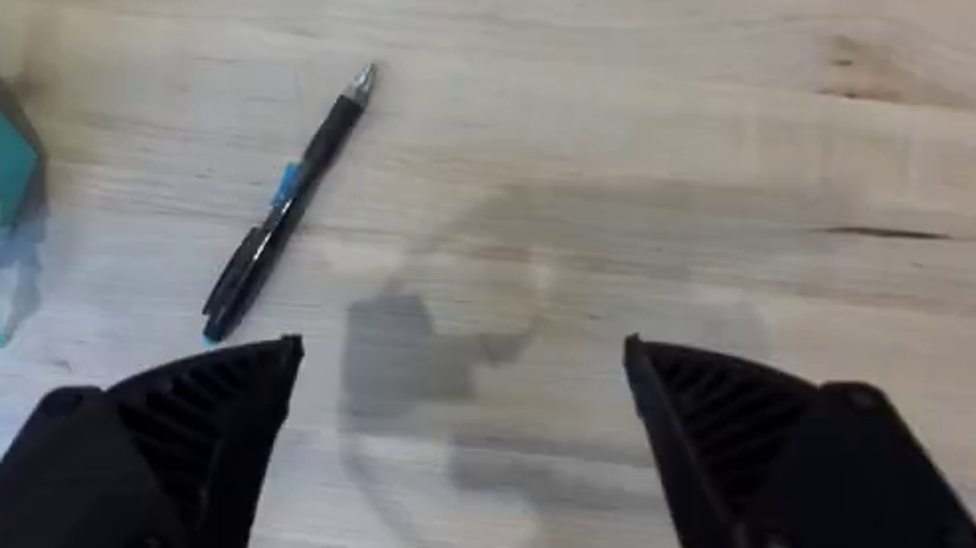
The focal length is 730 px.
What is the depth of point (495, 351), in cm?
33.7
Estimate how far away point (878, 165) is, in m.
0.326
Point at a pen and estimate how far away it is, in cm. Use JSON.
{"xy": [286, 204], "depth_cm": 32.9}
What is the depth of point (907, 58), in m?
0.323
